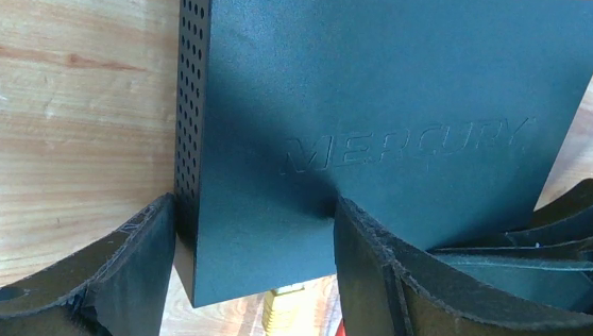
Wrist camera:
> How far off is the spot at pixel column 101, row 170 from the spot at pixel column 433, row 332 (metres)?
roughly 0.103 metres
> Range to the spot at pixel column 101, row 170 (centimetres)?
It's 13.3 centimetres away.
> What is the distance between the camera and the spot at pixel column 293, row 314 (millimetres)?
194 millimetres or so.
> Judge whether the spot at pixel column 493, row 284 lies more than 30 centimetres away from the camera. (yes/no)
No
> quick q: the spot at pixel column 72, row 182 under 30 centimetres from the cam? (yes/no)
Yes
